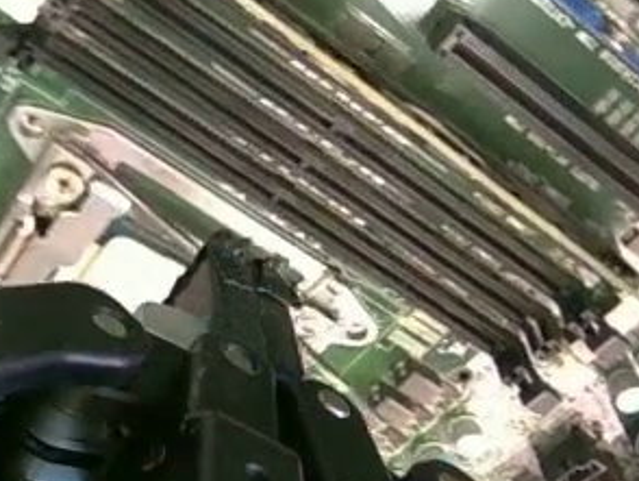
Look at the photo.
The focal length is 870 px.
1. Guess how far the point at x=246, y=427 is from the lens. No need to be exact.
Around 10 centimetres
2. Could you estimate how far the point at x=529, y=288 is from the camera? No need to be exact.
Around 22 centimetres
3. From where this photo was taken, how far away is the point at x=135, y=149? No need to be exact.
Around 19 centimetres
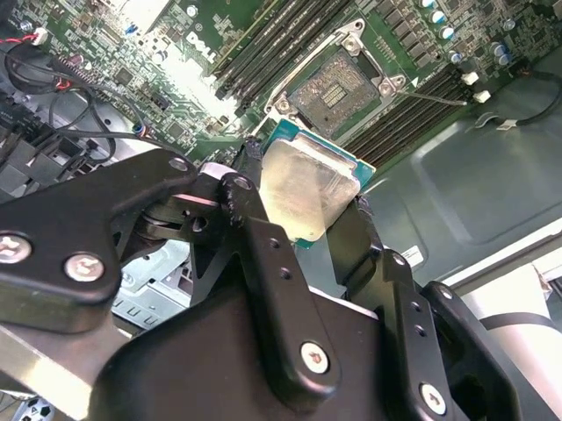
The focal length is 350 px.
4. Guess how far the point at x=219, y=91 is from the lens. No need to be exact.
Around 27 centimetres
5. Could you estimate how far the point at x=78, y=224 is from the camera? No need to be exact.
Around 7 centimetres
6. From where this photo was taken, how far away is the point at x=541, y=369? No need to be exact.
Around 31 centimetres
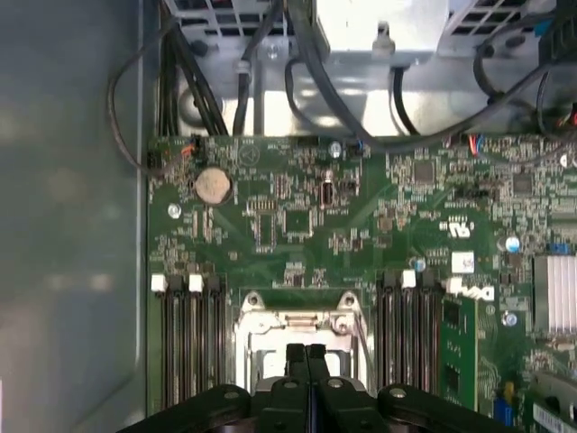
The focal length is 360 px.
7. Guess how far the point at x=37, y=118 is from the lens. No need to be exact.
Around 12 centimetres
8. Could you estimate how far the point at x=297, y=296 is from the camera? No need to be exact.
Around 21 centimetres
9. From where this photo was taken, how far away is the point at x=104, y=134? No need to be exact.
Around 17 centimetres
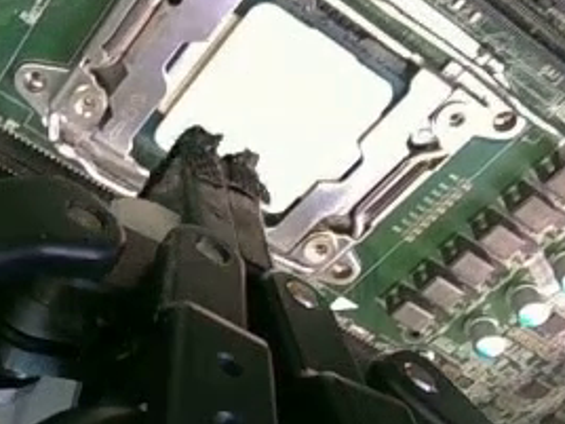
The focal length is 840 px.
10. Guess how far the point at x=306, y=102 is from the lens. No need to be exact.
Around 19 centimetres
11. Could you estimate how far the point at x=424, y=302 is from the camera? No need to be exact.
Around 23 centimetres
12. From where this photo was taken, how far away is the point at x=277, y=197? No need to be exact.
Around 20 centimetres
